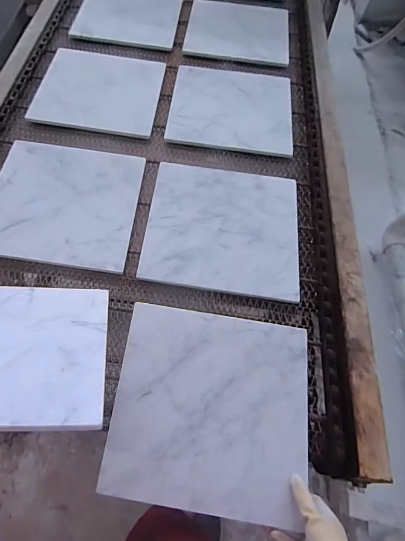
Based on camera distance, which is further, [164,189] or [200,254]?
[164,189]

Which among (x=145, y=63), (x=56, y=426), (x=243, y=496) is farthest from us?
(x=145, y=63)

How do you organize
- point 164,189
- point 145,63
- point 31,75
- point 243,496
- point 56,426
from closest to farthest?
point 56,426, point 243,496, point 164,189, point 31,75, point 145,63

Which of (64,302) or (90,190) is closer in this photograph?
(64,302)

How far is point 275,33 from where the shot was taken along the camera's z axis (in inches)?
44.20

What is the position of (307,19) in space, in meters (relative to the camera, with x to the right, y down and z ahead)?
(0.311, -0.772, 1.215)

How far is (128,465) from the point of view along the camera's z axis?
1.632 ft

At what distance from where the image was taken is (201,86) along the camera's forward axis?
0.96 meters

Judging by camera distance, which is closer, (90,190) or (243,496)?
(243,496)

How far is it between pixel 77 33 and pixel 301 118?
0.68 m

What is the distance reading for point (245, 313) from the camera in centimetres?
66.6

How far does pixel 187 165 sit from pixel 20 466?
1052 millimetres

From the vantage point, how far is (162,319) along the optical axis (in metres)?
0.61

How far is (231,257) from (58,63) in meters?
0.73

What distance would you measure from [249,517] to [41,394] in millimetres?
348

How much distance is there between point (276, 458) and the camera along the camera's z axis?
0.54 meters

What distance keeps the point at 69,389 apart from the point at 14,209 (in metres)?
0.43

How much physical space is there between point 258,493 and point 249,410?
0.12 metres

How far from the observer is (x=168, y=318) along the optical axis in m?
0.61

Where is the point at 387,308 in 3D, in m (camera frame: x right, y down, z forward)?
(0.746, 0.167, 1.576)

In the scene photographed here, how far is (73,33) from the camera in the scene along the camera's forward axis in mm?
1015

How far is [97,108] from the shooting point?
0.87 metres

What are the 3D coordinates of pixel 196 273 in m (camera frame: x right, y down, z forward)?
(-0.017, 0.009, 0.672)
